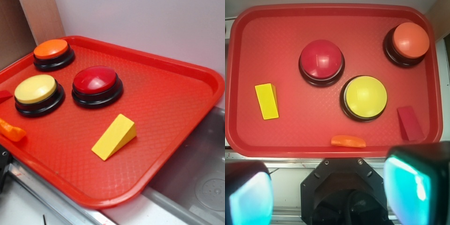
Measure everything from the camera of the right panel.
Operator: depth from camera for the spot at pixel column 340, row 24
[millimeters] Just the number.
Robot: 339
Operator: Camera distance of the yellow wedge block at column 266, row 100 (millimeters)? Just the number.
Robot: 299
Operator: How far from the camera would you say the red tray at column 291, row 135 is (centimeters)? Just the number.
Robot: 31
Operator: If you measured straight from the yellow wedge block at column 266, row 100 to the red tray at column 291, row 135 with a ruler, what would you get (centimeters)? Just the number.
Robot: 8
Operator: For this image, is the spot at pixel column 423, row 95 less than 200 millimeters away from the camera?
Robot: No.
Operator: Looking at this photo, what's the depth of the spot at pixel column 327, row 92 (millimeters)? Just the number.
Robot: 322
